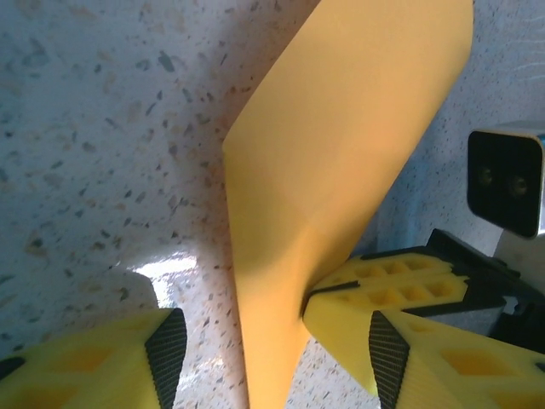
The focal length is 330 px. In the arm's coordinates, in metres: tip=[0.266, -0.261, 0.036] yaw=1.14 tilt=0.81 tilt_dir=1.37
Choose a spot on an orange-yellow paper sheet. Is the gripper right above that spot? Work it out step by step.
Orange-yellow paper sheet: pixel (320, 142)
Going straight down, the gripper lands at: (219, 288)
Gap right in the picture ≈ 0.039 m
Gap up in the picture ≈ 0.045 m
Picture right, in the arm's axes = (cos(yaw), sin(yaw)) = (cos(1.14), sin(1.14)) = (0.418, 0.909)
Picture up, in the arm's axes = (-sin(yaw), cos(yaw)) = (-0.909, 0.418)
Move = gap right · picture right + gap up · picture up = 0.039 · (0.418, 0.909) + 0.045 · (-0.909, 0.418) = (-0.025, 0.054) m
Goal = tip + move = (0.266, -0.261) + (-0.025, 0.054) = (0.241, -0.207) m
Distance to move = √((-0.025)² + 0.054²) = 0.060 m
Lined up (within 0.02 m)? 0.060 ≥ 0.02, so no
